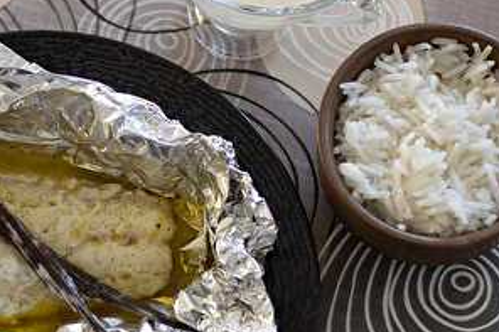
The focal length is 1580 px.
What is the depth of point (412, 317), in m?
0.662
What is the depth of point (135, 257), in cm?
64.2
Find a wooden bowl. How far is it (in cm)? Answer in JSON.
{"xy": [434, 245], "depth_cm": 62.5}
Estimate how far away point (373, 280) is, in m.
0.667
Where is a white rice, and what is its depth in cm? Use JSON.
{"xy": [432, 139], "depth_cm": 64.6}
